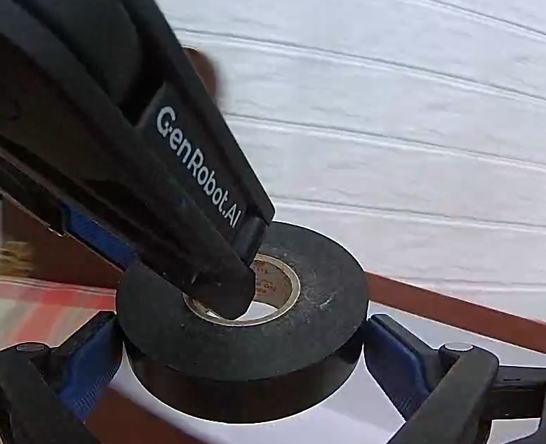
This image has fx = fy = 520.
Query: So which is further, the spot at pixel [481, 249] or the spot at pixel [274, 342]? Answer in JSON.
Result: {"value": "spot at pixel [481, 249]"}
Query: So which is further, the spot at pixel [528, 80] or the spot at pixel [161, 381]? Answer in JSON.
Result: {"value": "spot at pixel [528, 80]"}
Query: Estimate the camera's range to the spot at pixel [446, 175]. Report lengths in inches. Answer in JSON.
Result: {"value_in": 20.5}
